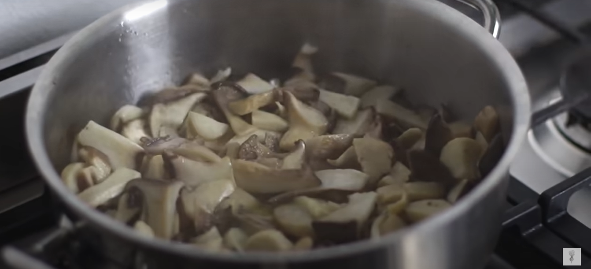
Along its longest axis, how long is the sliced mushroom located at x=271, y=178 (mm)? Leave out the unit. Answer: 43
